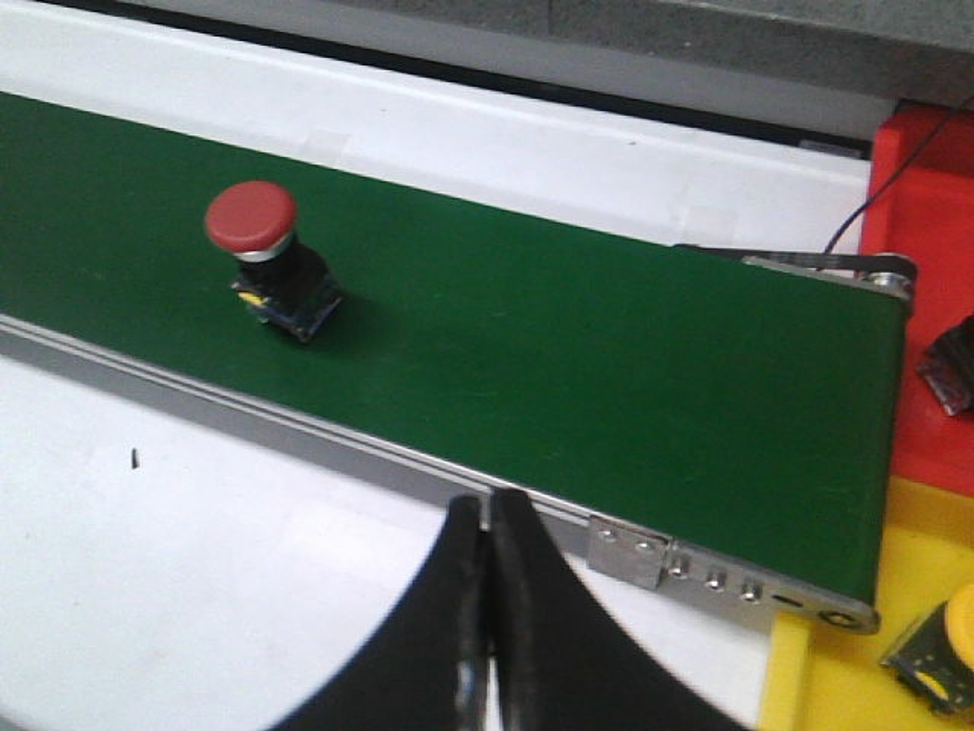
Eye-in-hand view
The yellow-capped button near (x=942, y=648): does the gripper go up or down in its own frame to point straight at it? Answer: down
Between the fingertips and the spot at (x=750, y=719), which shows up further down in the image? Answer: the spot at (x=750, y=719)
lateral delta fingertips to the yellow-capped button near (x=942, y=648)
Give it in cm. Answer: right 17.4 centimeters
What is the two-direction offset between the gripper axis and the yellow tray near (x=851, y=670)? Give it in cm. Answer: right 15.8 centimeters, down 17.8 centimeters
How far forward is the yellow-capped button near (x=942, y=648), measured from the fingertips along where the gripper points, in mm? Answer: 136 millimeters
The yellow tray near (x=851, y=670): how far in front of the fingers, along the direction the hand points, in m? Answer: 0.164 meters
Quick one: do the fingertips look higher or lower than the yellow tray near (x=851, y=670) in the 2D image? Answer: higher
